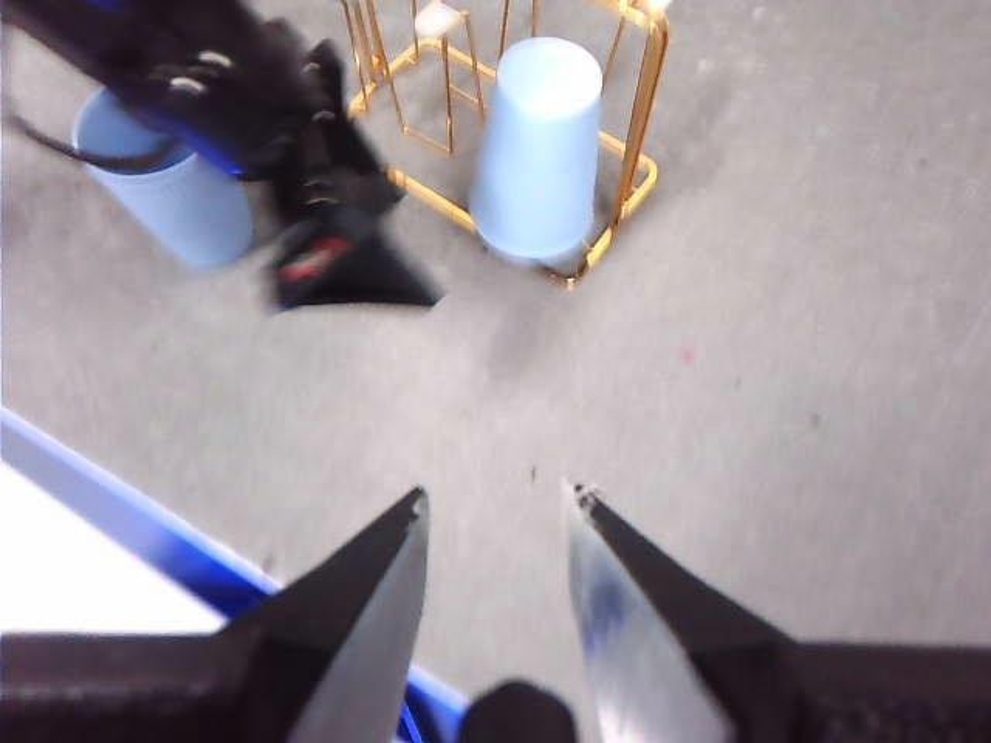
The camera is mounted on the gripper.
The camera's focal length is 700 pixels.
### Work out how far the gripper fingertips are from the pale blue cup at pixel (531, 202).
Approximately 315 millimetres

